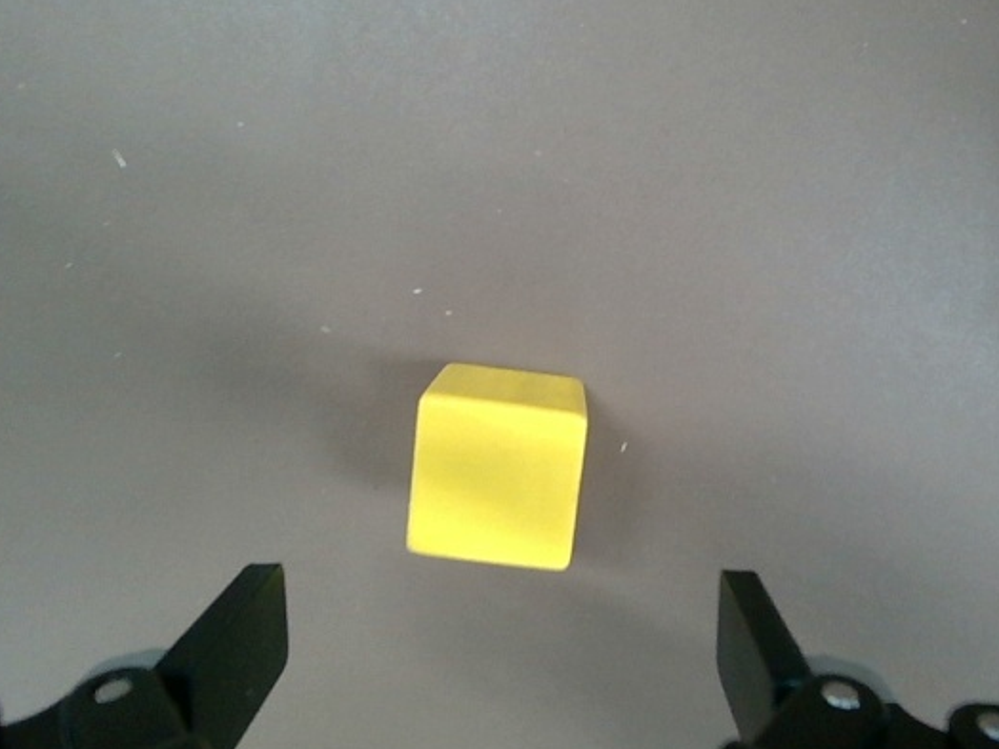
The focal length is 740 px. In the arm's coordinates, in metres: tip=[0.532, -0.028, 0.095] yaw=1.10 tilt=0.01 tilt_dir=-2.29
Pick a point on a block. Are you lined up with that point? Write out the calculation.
Block: pixel (496, 464)
Where the gripper would land: (519, 505)
Error right in the image ~ -0.006 m
Error up in the image ~ 0.012 m
Image right, in the arm's axes = (cos(yaw), sin(yaw)) = (cos(1.10), sin(1.10)) = (0.454, 0.891)
Image up, in the arm's axes = (-sin(yaw), cos(yaw)) = (-0.891, 0.454)
Move = error right * image right + error up * image up = -0.006 * (0.454, 0.891) + 0.012 * (-0.891, 0.454) = (-0.013, 0.000) m
New position = tip + move = (0.532, -0.028) + (-0.013, 0.000) = (0.519, -0.028) m
Length of the move = sqrt((-0.013)**2 + 0.000**2) = 0.013 m
Lined up (within 0.02 m)? 0.013 < 0.02, so yes
